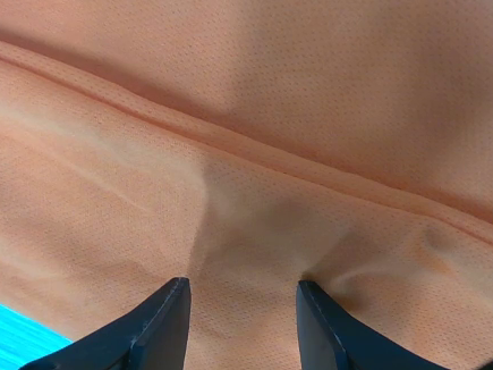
> In 3D, how far are the fingertips from the orange cloth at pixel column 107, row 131?
Approximately 6.7 centimetres.
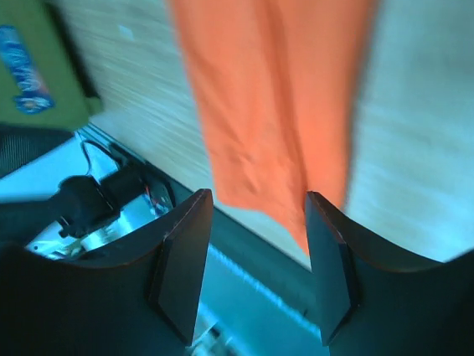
> In 3D, how far are the fingertips from the orange cloth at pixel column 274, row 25?
Approximately 14.0 centimetres.
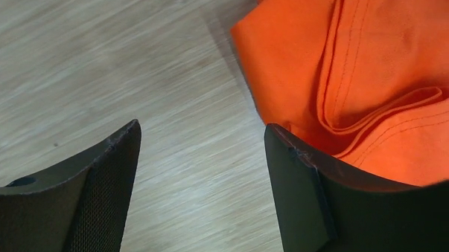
> In 3D, how far are the fingertips from the orange cloth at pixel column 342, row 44?
Approximately 10.5 centimetres.
